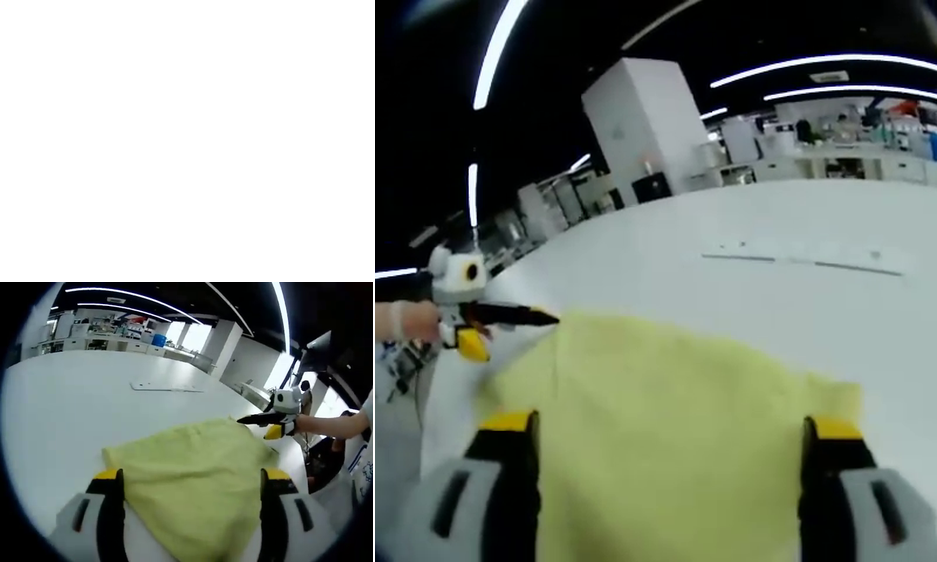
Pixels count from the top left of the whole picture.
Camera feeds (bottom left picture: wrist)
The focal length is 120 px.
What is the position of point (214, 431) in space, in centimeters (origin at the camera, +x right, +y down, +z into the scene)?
(5.3, 2.8, 27.3)

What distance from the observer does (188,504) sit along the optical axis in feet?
0.39

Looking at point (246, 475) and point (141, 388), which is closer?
point (246, 475)

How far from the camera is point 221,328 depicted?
3.44m

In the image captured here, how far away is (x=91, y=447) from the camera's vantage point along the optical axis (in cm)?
12.4

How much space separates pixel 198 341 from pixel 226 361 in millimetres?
1842

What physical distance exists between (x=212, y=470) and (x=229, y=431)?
14.5 centimetres

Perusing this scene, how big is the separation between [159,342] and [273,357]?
414.3 centimetres

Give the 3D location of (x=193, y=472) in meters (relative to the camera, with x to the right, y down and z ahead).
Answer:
(0.003, 0.075, 0.161)

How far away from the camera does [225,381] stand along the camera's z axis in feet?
16.23

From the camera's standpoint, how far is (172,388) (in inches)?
15.72

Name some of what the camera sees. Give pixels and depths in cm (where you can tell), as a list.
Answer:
- flat white strip (166,387): 38.2 cm
- white table (52,410)

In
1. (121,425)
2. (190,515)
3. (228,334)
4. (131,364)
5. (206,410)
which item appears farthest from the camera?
(228,334)

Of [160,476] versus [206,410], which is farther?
[206,410]

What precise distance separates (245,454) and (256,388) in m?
3.05

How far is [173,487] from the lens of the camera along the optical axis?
13.2 centimetres

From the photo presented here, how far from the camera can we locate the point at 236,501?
14.1 centimetres

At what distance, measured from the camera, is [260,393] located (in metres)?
2.16
